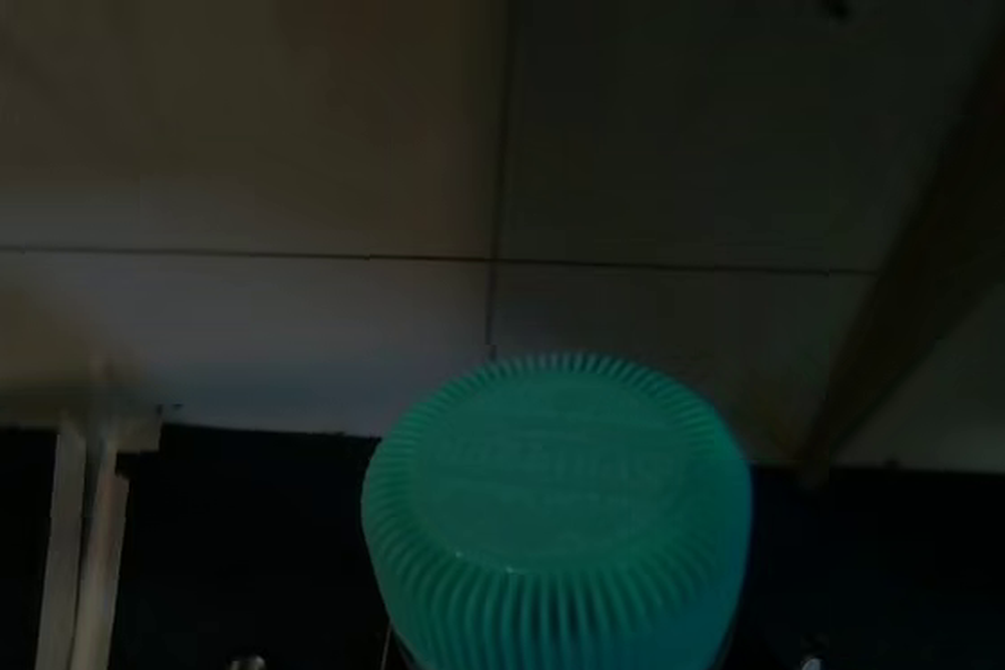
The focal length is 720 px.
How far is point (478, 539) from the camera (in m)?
0.06
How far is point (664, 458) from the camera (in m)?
0.07
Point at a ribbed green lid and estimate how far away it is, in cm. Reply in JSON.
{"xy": [559, 503], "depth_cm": 6.5}
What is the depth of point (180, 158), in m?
0.75
